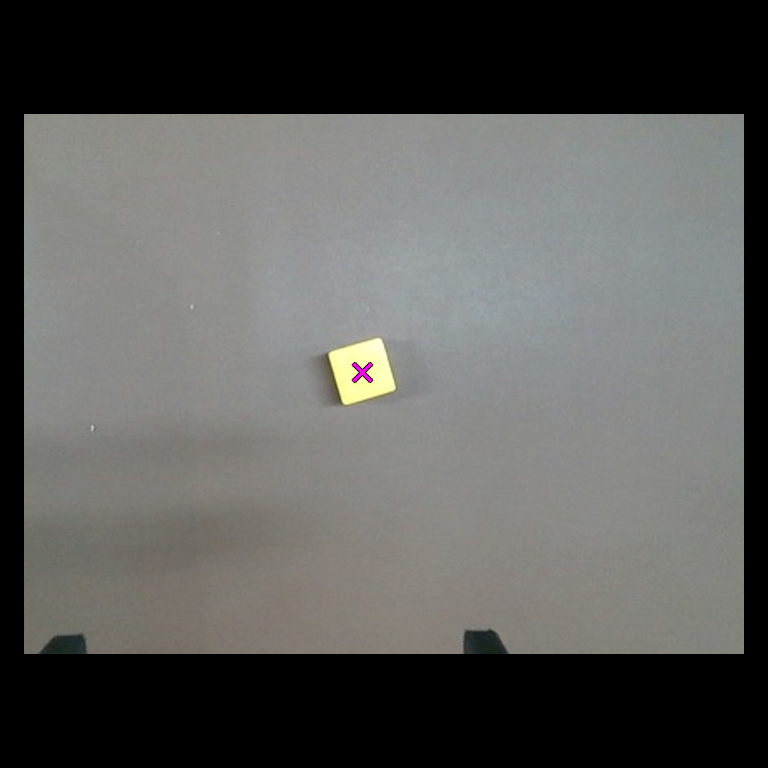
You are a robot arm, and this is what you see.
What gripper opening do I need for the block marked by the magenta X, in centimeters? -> 5.1
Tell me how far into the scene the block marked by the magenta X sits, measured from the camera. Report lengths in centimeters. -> 58.4
